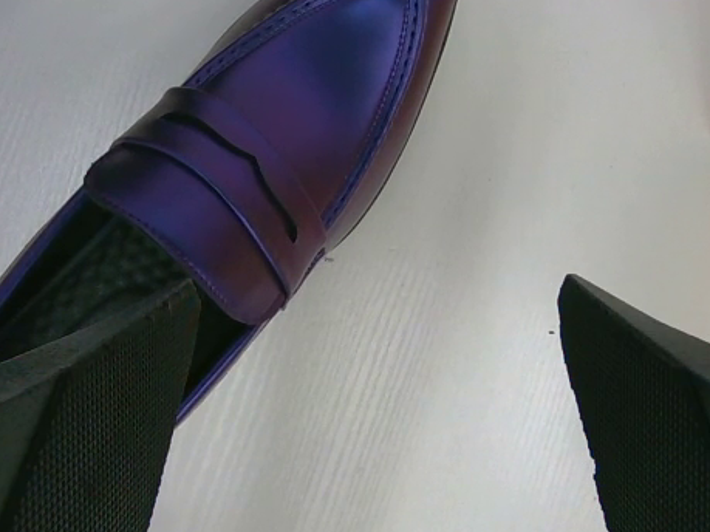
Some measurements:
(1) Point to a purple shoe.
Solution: 296,136
